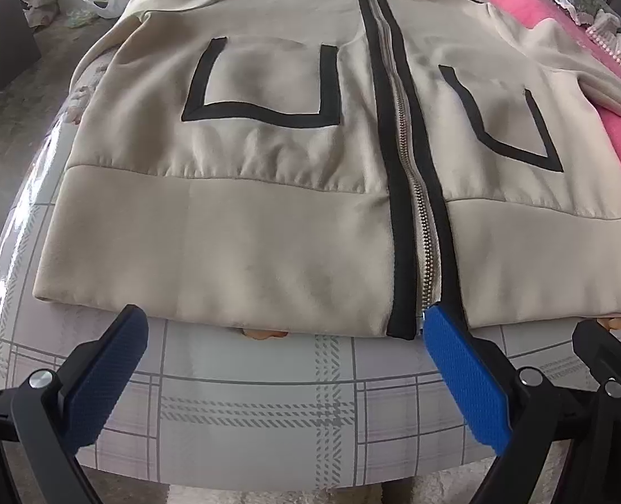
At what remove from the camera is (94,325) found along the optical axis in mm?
156

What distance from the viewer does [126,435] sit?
0.445 feet

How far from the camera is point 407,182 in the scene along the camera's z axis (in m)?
0.21

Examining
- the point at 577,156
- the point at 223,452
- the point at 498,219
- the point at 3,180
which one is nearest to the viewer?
the point at 223,452

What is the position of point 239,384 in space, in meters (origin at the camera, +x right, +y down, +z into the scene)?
(-0.033, 0.065, 0.157)

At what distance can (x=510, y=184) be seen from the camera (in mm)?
223

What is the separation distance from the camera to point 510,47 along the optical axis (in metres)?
0.33

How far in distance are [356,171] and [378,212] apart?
31 millimetres

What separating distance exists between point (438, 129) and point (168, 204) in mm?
199

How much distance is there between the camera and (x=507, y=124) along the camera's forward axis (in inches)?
10.18

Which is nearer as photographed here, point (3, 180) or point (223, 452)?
point (223, 452)

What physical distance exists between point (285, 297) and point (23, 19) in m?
1.53

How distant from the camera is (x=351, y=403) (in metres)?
0.16

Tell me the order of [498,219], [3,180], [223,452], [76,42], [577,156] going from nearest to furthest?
[223,452]
[498,219]
[577,156]
[3,180]
[76,42]

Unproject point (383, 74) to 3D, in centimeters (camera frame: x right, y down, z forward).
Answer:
(6.5, -14.9, 26.1)

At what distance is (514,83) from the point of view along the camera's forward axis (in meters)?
0.29

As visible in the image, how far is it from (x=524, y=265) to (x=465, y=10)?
405 mm

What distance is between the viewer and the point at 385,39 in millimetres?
292

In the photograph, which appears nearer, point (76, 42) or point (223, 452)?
point (223, 452)

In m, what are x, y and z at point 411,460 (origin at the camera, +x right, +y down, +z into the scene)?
(0.053, 0.108, 0.149)

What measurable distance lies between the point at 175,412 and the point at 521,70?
451mm

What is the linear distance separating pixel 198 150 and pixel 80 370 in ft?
0.55

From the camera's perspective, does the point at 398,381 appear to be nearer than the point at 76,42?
Yes
